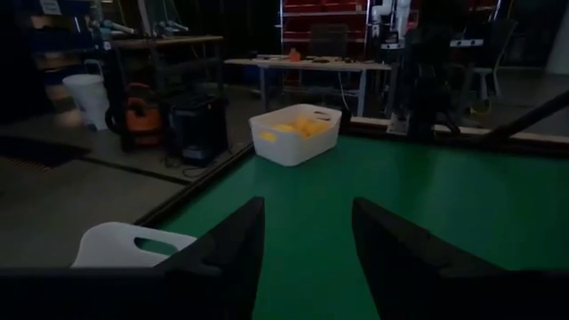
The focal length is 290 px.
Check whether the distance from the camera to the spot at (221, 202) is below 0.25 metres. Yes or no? no
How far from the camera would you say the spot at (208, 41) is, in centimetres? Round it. 363 centimetres from the camera.
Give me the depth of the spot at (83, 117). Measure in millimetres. It's roughly 3389 millimetres from the lens.
